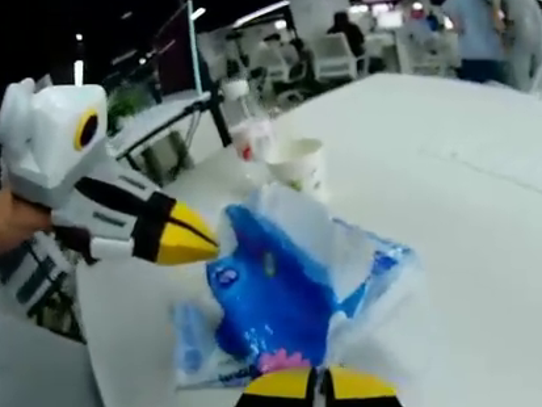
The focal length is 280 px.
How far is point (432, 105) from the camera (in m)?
0.578
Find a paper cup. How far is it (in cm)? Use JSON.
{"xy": [297, 173], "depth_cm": 32.2}
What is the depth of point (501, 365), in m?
0.172
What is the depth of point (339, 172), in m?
0.425
